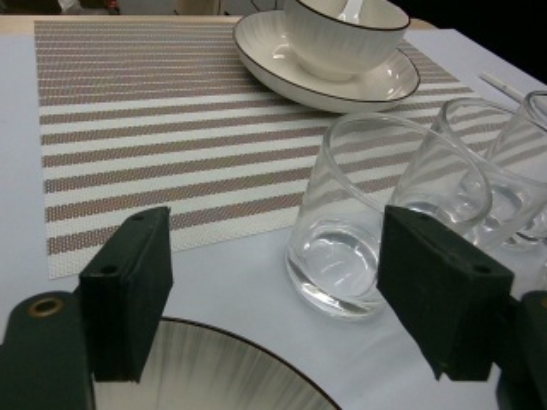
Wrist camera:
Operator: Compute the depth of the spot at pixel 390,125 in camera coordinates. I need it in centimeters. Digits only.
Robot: 18.7
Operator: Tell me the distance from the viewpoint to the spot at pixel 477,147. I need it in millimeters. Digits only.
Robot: 249
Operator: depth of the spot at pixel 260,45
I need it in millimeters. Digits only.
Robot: 369
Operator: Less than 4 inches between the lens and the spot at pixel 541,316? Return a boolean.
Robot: true
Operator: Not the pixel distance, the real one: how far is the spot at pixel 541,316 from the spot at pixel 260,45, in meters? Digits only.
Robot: 0.357
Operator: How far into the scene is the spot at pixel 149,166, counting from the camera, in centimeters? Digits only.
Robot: 24.5
